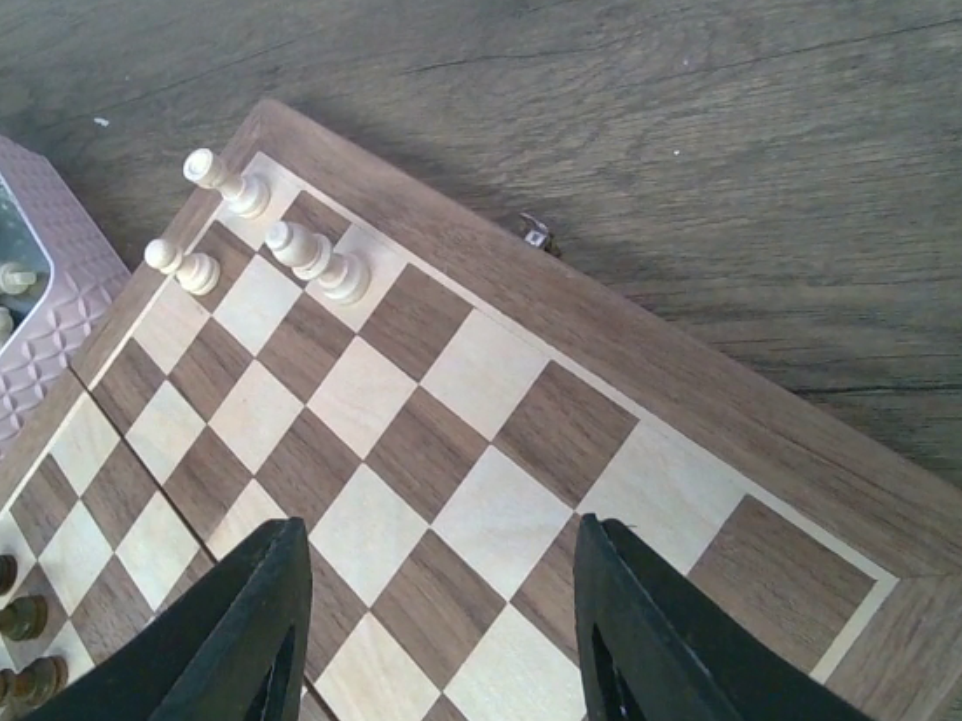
closer to gripper tips (the board at (442,421), the pawn at (194,271)) ... The board
